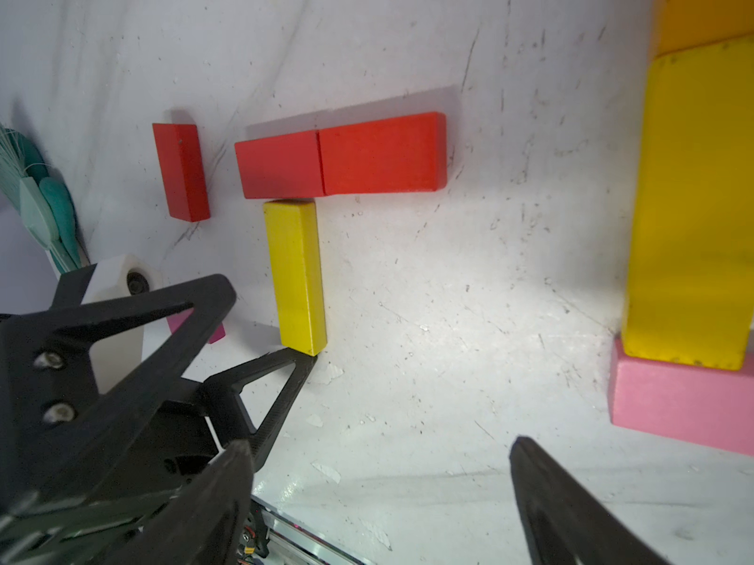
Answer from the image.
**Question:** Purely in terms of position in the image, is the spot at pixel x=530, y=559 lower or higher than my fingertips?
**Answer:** lower

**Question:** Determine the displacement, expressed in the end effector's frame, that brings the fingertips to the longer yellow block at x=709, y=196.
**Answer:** 3.8 inches to the right, 2.6 inches up, 1.2 inches forward

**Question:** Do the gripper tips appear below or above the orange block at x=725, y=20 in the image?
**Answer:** below

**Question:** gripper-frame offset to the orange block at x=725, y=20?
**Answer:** 3.5 inches to the right, 4.2 inches up, 1.5 inches forward

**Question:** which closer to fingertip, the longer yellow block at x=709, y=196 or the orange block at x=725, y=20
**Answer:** longer yellow block

